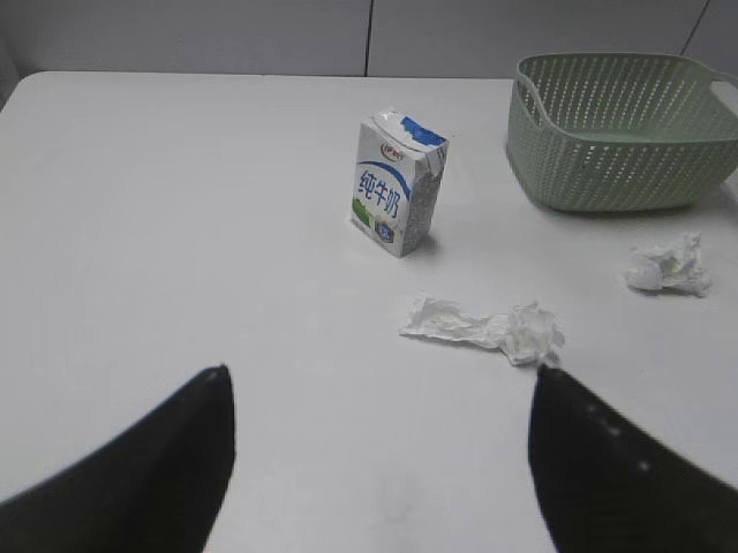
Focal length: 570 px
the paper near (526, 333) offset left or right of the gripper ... right: 101 millimetres
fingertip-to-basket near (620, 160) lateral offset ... right: 198 millimetres
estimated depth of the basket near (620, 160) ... 460 millimetres
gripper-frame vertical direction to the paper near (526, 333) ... down
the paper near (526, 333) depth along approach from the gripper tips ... 236 millimetres
